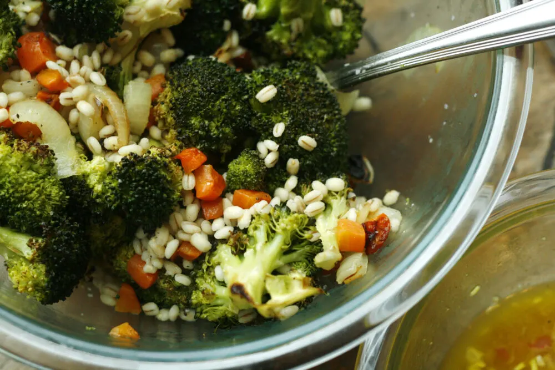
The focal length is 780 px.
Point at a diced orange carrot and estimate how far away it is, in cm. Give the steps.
Pixel: (35, 51)
Endpoints: (26, 69), (45, 33)
Size in the image = √((45 - 26)² + (69 - 33)²) = 41 px
Real size ≈ 1.8 cm
Depth = focal length × real size / size in the image = 780 × 1.8 / 41 = 34.2 cm
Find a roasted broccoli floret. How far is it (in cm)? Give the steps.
Pixel: (299, 122)
Endpoints: (277, 67), (323, 179)
Size in the image = √((323 - 277)² + (179 - 67)²) = 121 px
Real size ≈ 5.5 cm
Depth = focal length × real size / size in the image = 780 × 5.5 / 121 = 35.5 cm
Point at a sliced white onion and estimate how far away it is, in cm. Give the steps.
Pixel: (50, 132)
Endpoints: (24, 100), (76, 168)
Size in the image = √((76 - 24)² + (168 - 100)²) = 86 px
Real size ≈ 3.6 cm
Depth = focal length × real size / size in the image = 780 × 3.6 / 86 = 32.7 cm
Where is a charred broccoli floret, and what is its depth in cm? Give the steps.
Pixel: (257, 269)
Endpoints: (201, 316), (309, 227)
Size in the image = √((309 - 201)² + (316 - 227)²) = 140 px
Real size ≈ 5.9 cm
Depth = focal length × real size / size in the image = 780 × 5.9 / 140 = 32.9 cm
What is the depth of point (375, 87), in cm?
39.8
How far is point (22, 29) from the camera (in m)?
0.341
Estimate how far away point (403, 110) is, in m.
0.397
